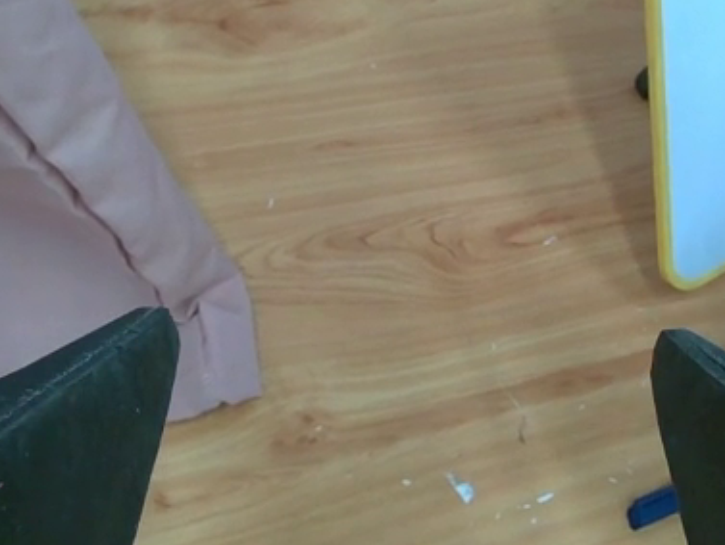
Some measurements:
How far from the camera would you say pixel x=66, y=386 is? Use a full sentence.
Along the camera's viewing axis, pixel x=66, y=386 is 10.9 centimetres out.
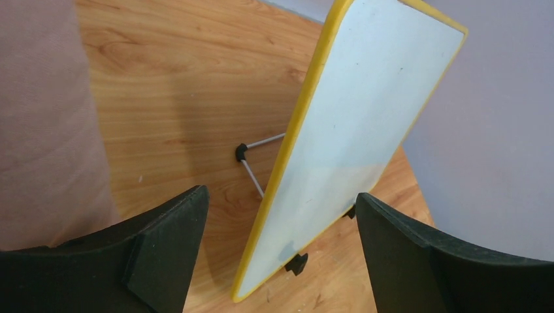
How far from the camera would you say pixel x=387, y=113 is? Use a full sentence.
Along the camera's viewing axis, pixel x=387, y=113 is 28.7 centimetres out.
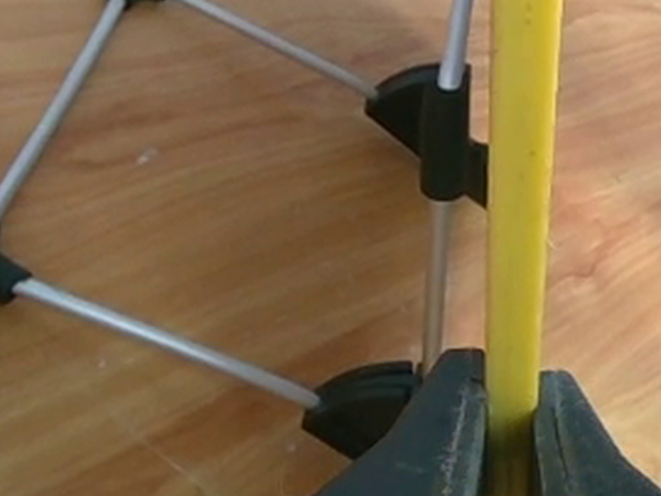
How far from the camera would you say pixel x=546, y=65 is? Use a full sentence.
Along the camera's viewing axis, pixel x=546, y=65 is 9.4 centimetres out.
